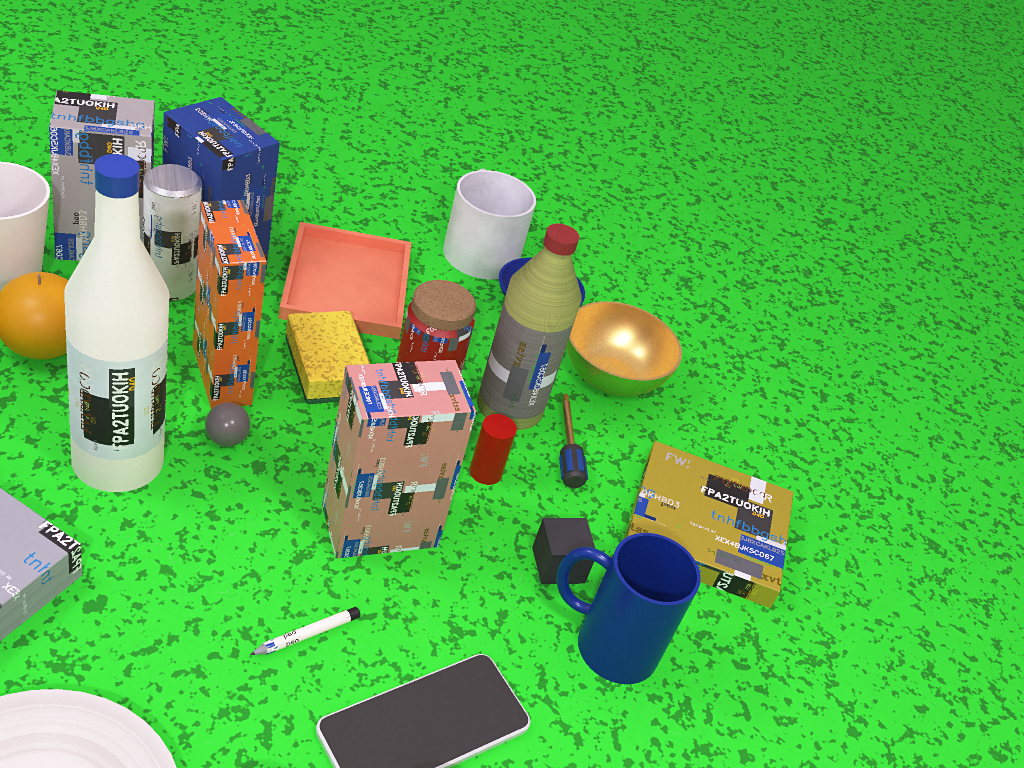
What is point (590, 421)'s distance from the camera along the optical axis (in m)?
1.181

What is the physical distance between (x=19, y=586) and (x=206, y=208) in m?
0.356

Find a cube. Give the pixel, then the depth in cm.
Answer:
[558,545], 99.5 cm

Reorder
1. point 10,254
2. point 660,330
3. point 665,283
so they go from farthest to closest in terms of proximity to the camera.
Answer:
point 665,283 > point 660,330 > point 10,254

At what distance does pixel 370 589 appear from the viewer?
3.177ft

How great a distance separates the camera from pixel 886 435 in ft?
4.172

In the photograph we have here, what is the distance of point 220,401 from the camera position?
107.4 centimetres

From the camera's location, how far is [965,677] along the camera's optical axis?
1.043m

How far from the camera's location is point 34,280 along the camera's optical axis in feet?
3.417

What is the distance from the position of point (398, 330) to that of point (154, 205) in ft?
0.881

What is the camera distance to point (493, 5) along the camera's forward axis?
1852 millimetres

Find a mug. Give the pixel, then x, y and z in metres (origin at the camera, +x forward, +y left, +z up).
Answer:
[626, 617], at (0.903, -0.089, -0.181)

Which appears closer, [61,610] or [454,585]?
[61,610]

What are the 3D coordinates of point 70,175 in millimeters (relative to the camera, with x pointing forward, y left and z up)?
(1117, 424, 200)

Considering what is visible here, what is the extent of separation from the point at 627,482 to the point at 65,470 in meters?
0.512

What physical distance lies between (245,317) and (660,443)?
1.364 ft

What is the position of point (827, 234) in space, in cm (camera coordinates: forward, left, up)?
(156.0, -42.3, 20.0)

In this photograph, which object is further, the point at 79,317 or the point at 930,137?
the point at 930,137

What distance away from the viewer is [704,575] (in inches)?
41.26
